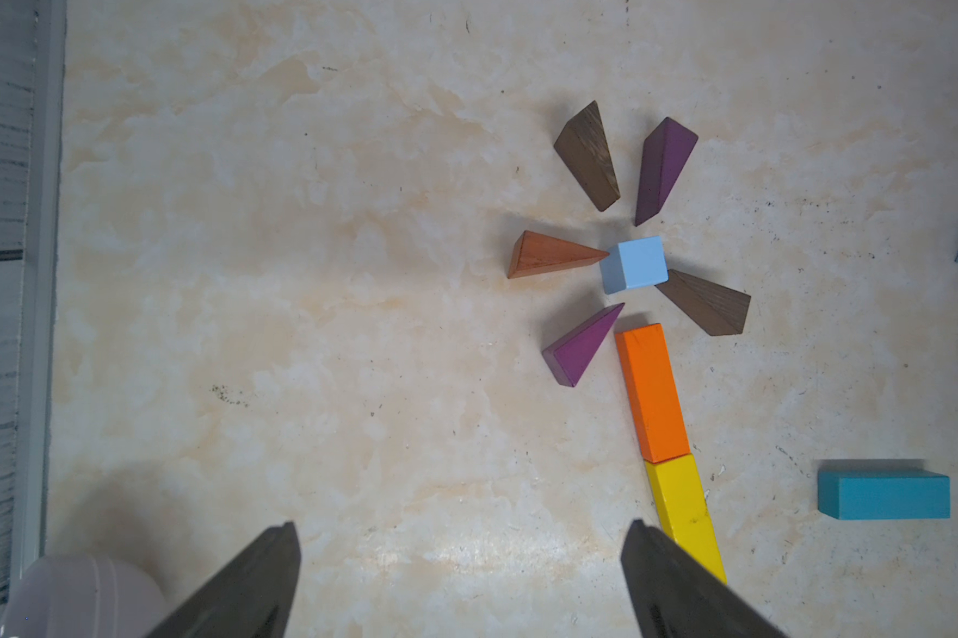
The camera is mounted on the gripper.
What up/down adjustment of the end effector, in its own frame, centers it on the light-blue cube at pixel (636, 265)?
Answer:
1.6 centimeters up
How long is a straight line from the fingertips to the yellow bar at pixel (672, 476)?
1. 11.3 centimeters 2. 22.5 centimeters
Answer:
2
What advance is still needed to bring the fingertips level with the orange bar at pixel (640, 344)?
1. 8.3 centimeters 2. 16.2 centimeters 3. 4.3 centimeters 4. 31.6 centimeters
Answer:
2
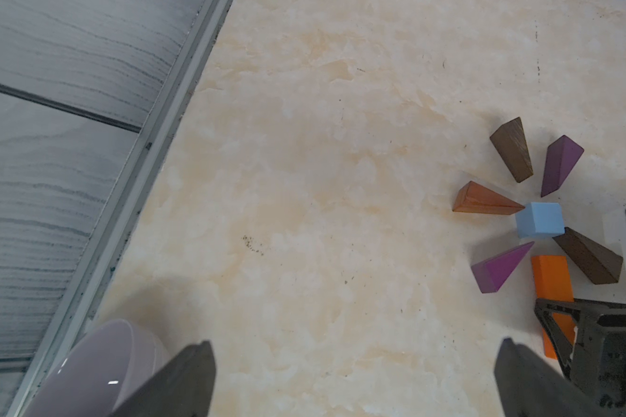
How long is a straight line from the fingertips to the light-blue cube?
1. 13.6 centimeters 2. 59.9 centimeters 3. 28.5 centimeters
Answer:
3
